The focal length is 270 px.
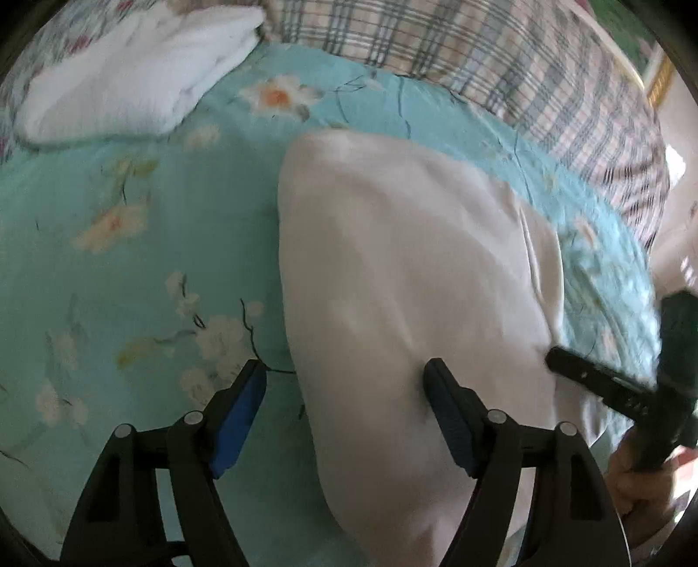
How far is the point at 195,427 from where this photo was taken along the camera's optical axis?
67 millimetres

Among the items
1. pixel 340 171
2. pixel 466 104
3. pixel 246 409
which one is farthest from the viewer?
pixel 466 104

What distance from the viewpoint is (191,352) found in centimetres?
13.1

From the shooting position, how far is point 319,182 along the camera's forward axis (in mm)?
143

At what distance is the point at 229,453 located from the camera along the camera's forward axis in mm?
69

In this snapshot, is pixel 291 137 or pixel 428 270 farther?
pixel 291 137

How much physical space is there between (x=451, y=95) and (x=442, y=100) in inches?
1.16

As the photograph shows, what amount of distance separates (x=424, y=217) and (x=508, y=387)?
115mm

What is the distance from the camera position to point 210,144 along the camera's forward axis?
207 mm

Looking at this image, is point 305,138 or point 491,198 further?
point 491,198

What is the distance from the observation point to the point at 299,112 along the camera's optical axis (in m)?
0.260

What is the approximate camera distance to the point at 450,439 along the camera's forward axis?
80 millimetres

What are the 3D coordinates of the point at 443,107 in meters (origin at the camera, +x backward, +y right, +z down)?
(-0.346, 0.163, -0.307)

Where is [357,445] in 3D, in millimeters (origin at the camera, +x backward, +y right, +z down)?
(-96, 6, 59)

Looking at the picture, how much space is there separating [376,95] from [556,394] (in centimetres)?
41.5

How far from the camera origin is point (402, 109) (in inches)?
12.46

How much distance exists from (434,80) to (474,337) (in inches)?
18.00

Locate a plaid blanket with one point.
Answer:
(480,57)
